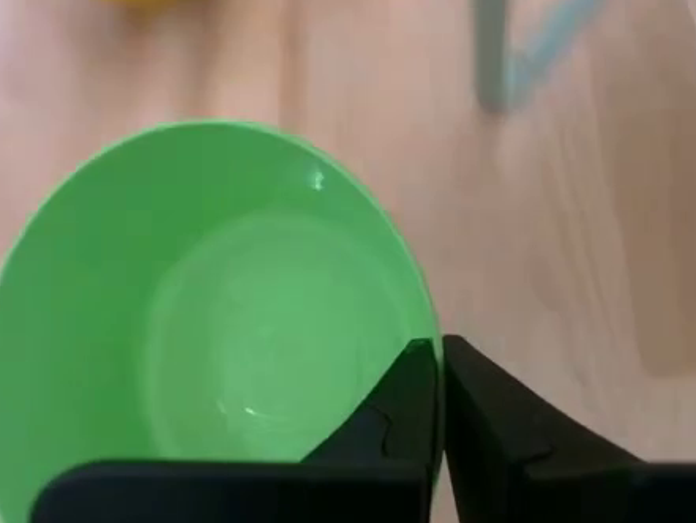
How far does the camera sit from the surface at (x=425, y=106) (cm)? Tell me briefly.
Seen from the camera, the surface at (x=425, y=106) lies at a depth of 23.8 centimetres.
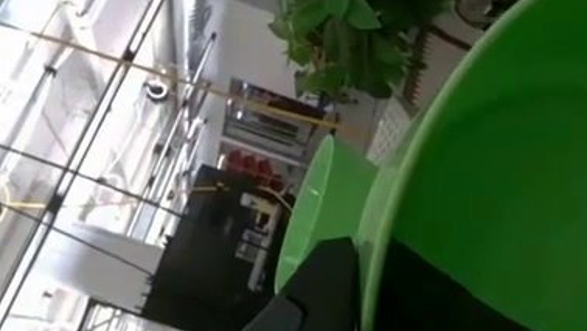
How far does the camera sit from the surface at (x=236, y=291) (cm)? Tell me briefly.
Seen from the camera, the surface at (x=236, y=291) lies at a depth of 279.6 centimetres.
